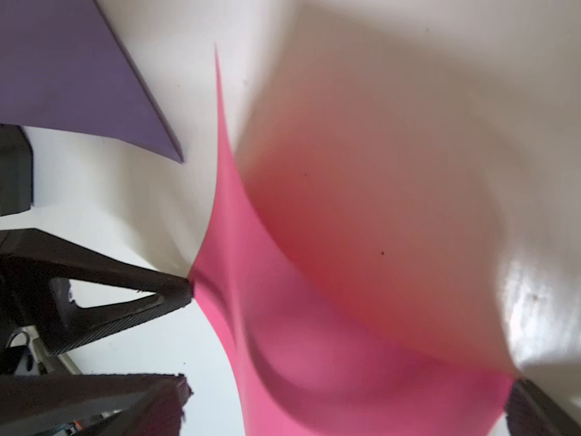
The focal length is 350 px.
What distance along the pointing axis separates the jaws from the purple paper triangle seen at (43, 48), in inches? 5.3
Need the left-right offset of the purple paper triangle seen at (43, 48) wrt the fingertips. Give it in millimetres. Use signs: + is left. +158
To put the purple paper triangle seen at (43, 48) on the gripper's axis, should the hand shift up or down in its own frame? up
